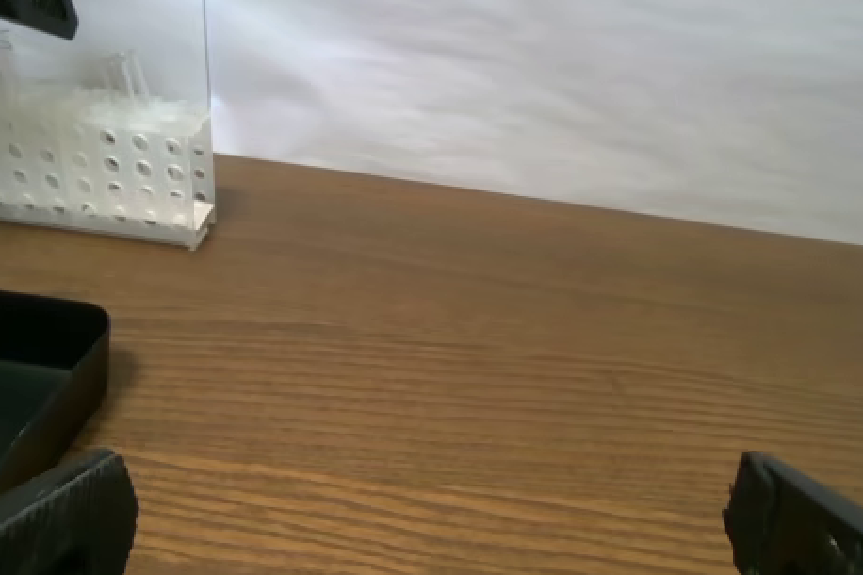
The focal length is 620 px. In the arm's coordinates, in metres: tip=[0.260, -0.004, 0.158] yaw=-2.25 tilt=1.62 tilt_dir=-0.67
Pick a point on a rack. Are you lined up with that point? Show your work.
Rack: pixel (68, 163)
Spot straight below the gripper: below the picture
Offset right in the picture ~ -0.265 m
Offset up in the picture ~ 0.325 m
Picture right, in the arm's axes = (cos(yaw), sin(yaw)) = (cos(-2.25), sin(-2.25)) = (-0.628, -0.778)
Picture up, in the arm's axes = (-sin(yaw), cos(yaw)) = (0.778, -0.628)
Move = offset right * picture right + offset up * picture up = -0.265 * (-0.628, -0.778) + 0.325 * (0.778, -0.628) = (0.419, 0.002) m
New position = tip + move = (0.260, -0.004) + (0.419, 0.002) = (0.679, -0.002) m
Distance to move = sqrt(0.419**2 + 0.002**2) = 0.419 m
Lined up (within 0.02 m)? 0.419 >= 0.02, so no
